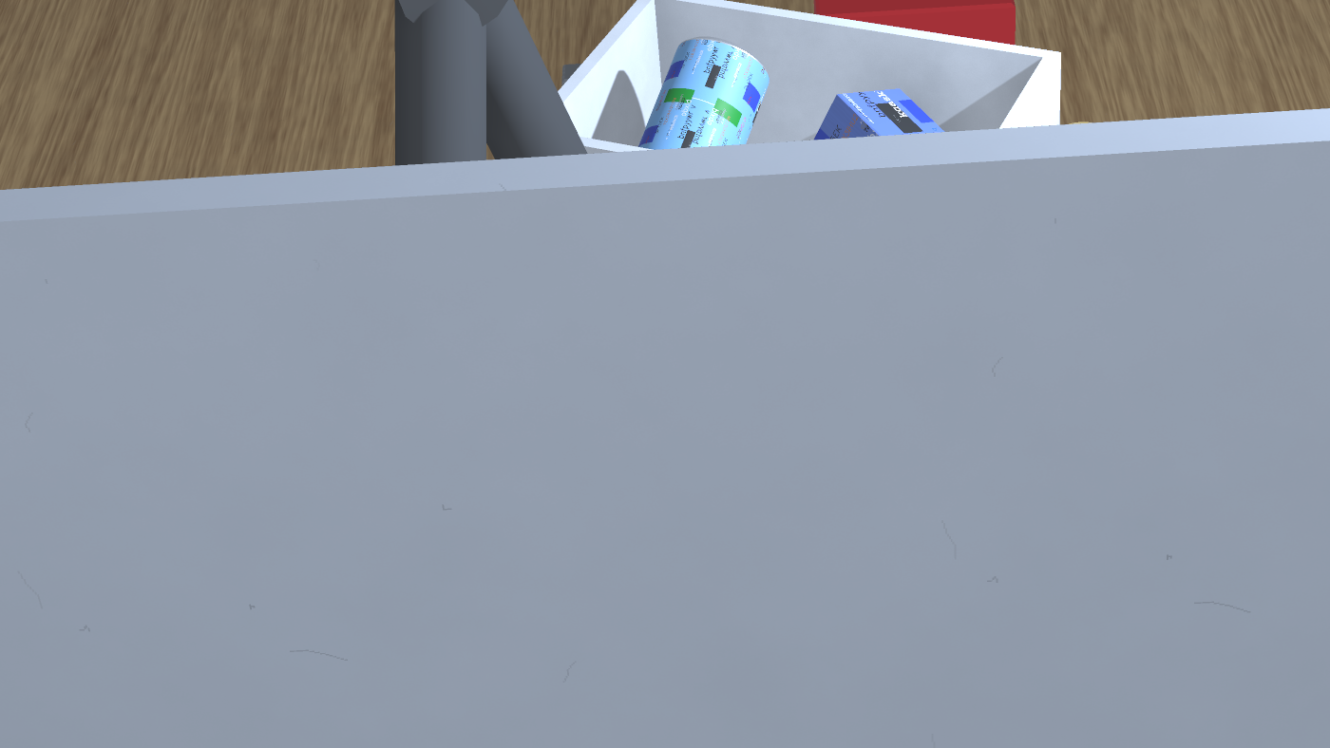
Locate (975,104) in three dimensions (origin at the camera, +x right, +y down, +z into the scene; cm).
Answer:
(20.9, -18.2, 175.6)

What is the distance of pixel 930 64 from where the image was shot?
1.751 meters

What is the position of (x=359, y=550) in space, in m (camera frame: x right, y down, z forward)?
(-0.114, 0.066, 0.973)

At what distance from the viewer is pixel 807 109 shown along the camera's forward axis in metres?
1.816

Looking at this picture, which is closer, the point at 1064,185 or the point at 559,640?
the point at 1064,185

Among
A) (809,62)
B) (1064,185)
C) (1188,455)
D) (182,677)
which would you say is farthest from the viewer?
(809,62)

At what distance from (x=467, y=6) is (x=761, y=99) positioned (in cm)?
36.4

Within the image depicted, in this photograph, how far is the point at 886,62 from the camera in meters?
1.765

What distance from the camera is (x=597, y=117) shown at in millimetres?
1764

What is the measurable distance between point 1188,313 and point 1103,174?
68 mm

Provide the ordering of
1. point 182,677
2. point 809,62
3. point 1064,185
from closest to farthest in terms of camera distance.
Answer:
point 1064,185 → point 182,677 → point 809,62

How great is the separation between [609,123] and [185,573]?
2.805ft

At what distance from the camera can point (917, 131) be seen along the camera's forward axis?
5.664ft

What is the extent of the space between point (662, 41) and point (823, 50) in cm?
12.2

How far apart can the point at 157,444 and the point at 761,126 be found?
0.956 m

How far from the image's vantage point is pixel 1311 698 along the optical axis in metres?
1.020

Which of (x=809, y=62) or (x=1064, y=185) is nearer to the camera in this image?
(x=1064, y=185)

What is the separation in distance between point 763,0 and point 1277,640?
2910mm

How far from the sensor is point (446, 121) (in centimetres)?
141.7

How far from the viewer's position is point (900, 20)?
117.08 inches

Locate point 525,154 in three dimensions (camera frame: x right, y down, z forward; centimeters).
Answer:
(-8.0, -12.7, 150.2)

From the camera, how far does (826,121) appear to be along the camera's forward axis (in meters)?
1.734

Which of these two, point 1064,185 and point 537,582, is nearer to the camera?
point 1064,185
